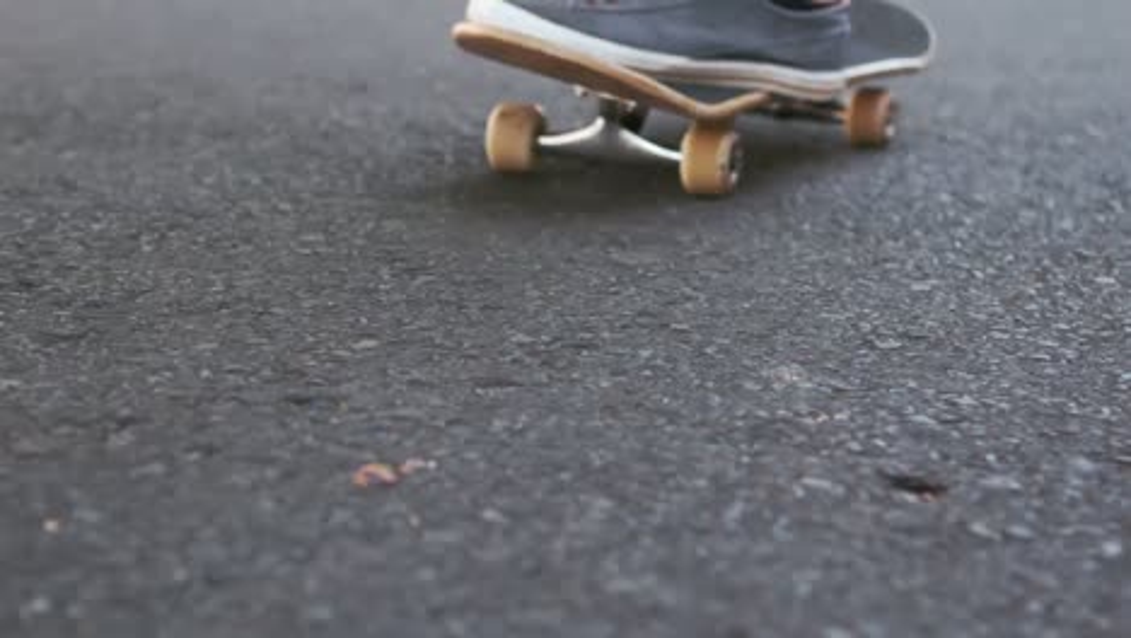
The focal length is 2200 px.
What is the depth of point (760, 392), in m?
1.29
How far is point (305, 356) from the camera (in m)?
1.33
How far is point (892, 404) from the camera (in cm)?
128.2
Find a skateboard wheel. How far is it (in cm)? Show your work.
Position in the image: (711, 160)
Opposite edges: (706, 194), (714, 126)
Apparent span = √((714 - 706)² + (194 - 126)²) = 68 px
Real span ≈ 5.2 cm
Distance from the camera = focal length × real span / apparent span = 2200 × 5.2 / 68 = 168.2 cm
